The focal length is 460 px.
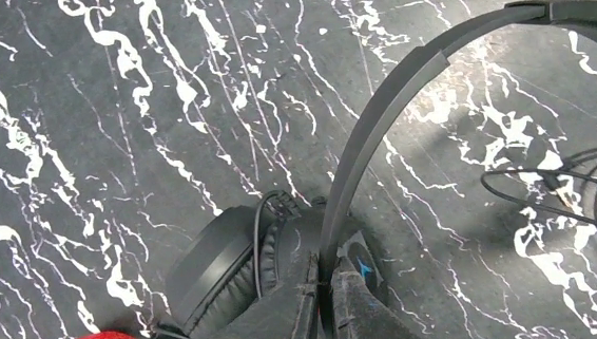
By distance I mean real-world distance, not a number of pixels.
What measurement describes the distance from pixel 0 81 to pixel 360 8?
337 mm

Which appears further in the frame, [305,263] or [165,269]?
[165,269]

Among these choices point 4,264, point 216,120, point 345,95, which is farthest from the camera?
point 4,264

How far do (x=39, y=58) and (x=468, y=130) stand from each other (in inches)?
14.60

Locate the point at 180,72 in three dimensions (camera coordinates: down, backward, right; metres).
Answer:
(-0.077, -0.381, -0.094)

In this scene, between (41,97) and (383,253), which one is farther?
(41,97)

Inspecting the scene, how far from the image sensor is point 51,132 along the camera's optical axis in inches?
16.87

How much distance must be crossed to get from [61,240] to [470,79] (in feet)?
1.26

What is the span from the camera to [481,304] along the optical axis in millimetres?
318

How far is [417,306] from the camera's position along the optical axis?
33.3 cm

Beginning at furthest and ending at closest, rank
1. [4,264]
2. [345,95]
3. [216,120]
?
[4,264] → [216,120] → [345,95]

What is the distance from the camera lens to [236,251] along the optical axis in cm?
28.1

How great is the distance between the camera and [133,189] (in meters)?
0.41

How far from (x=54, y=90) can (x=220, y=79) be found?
16.3cm

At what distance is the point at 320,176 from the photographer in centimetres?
35.0

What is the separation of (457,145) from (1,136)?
411 mm

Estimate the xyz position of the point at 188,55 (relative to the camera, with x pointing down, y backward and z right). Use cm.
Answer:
(-9.0, -37.7, -8.7)

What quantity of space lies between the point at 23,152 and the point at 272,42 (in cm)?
26.3

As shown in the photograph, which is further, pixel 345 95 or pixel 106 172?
pixel 106 172

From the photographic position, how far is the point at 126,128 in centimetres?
40.3

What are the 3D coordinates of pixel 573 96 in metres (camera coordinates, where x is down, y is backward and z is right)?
(-0.048, -0.289, 0.180)

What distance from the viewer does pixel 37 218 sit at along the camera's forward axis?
0.44m

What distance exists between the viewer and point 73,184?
0.43 m
